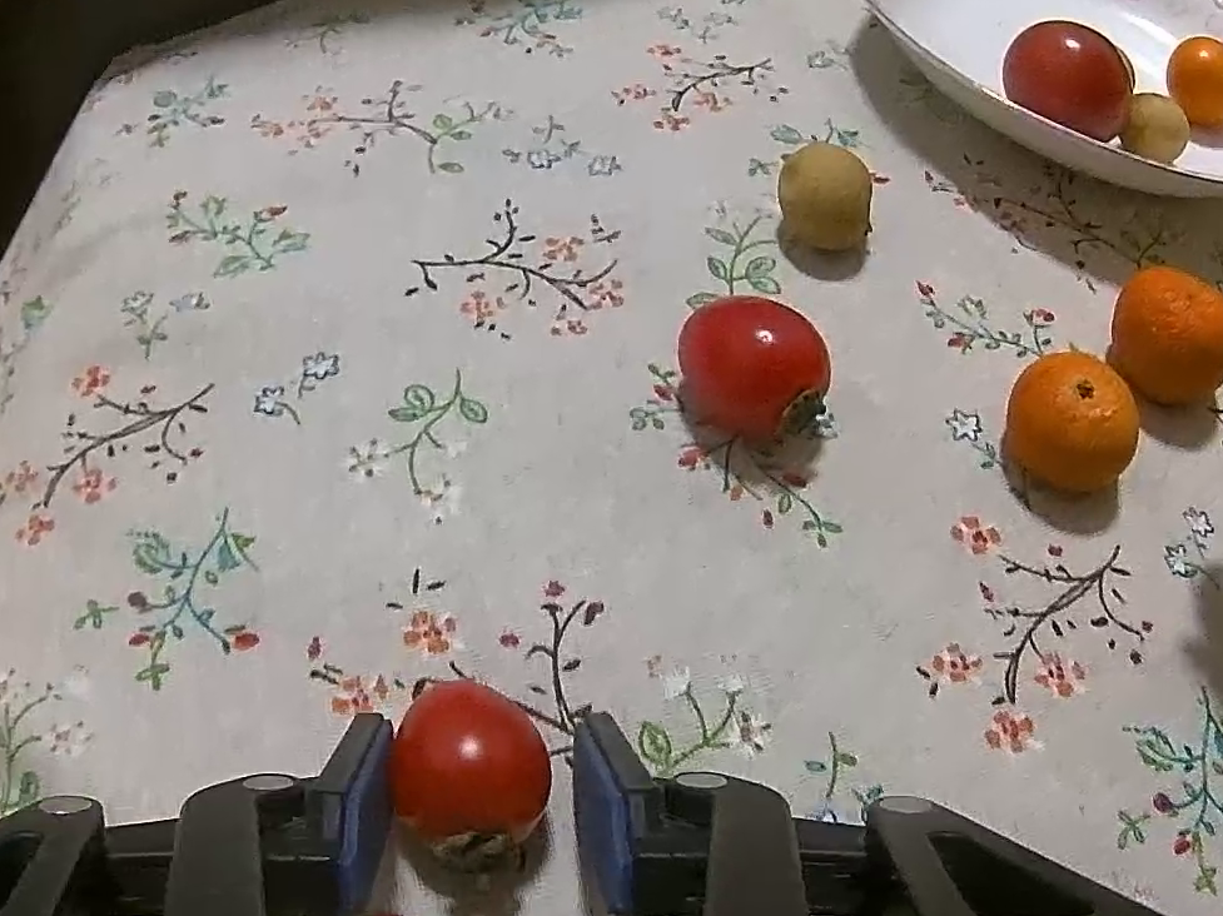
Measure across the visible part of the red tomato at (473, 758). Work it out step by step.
True span: about 2.9 cm
Endpoints: (455, 862), (487, 686)
Span in the image = sqrt((487 - 455)^2 + (862 - 686)^2) = 179 px
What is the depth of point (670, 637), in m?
0.18
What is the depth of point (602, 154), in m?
0.26
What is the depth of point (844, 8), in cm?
29.7
